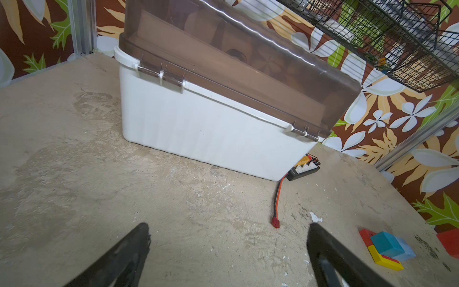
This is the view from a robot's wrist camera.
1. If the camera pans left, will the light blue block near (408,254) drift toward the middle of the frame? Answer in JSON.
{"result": "no"}
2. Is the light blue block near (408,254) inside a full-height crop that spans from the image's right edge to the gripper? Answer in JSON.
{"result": "yes"}
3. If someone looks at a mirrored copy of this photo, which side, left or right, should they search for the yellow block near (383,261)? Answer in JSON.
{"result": "left"}
